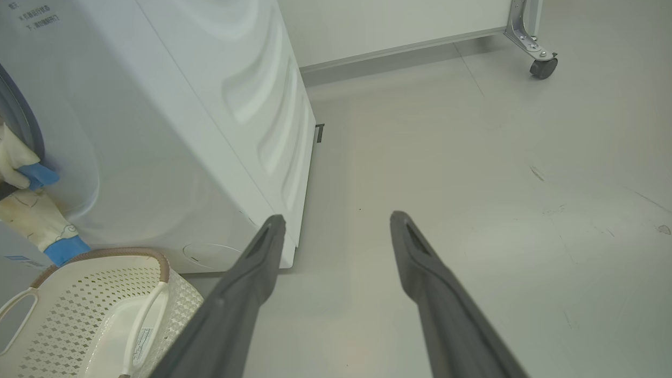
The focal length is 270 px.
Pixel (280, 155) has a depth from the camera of 451 mm.
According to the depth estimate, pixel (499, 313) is 362 mm from the camera.
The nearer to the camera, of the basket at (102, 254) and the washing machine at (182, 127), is the washing machine.
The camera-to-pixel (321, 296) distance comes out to 438 mm.
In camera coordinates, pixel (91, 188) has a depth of 314 mm.
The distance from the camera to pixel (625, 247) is 369 mm.
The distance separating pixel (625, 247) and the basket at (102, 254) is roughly 825 mm.
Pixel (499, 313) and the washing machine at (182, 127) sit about 454 mm from each other.
